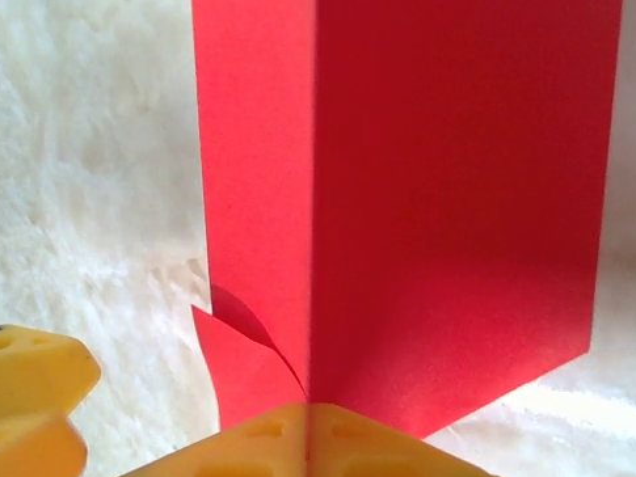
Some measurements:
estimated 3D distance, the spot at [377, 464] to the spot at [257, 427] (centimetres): 2.0
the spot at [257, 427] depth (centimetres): 8.0
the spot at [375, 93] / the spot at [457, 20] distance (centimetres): 1.7
